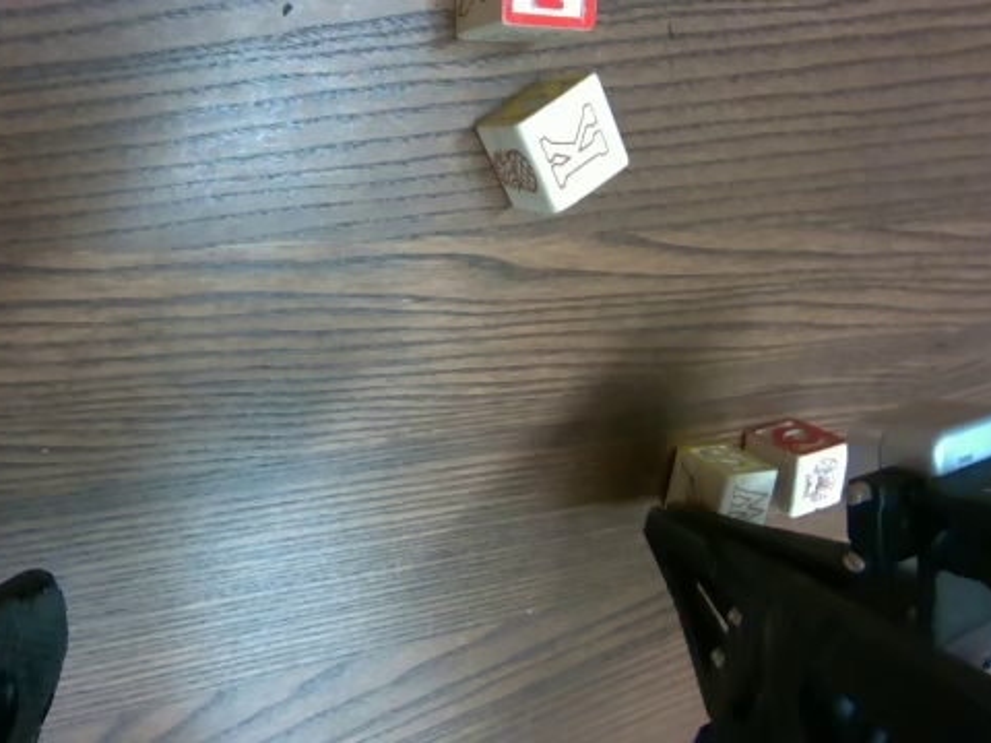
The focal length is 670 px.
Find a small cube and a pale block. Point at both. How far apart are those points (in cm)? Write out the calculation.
Small cube: at (552, 137), depth ≈ 19.4 cm
Pale block: at (721, 483), depth ≈ 27.4 cm
Difference in the image plane ≈ 14.3 cm
Depth difference = 27.4 - 19.4 = 8.0 cm
Total distance = √(difference in the image plane² + depth difference²) = √(14.3² + 8.0²) = 16.4 cm
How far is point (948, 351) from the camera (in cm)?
34.0
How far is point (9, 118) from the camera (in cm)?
17.2
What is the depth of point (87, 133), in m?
0.179
